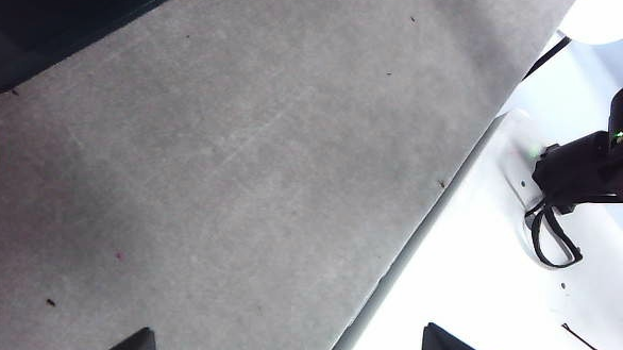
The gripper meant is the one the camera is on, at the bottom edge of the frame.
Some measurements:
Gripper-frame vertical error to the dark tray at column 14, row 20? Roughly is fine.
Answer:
Up by 8 centimeters.
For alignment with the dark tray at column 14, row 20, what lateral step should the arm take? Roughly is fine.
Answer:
Left by 16 centimeters.
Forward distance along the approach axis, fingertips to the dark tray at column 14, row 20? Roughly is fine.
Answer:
Roughly 20 centimeters.
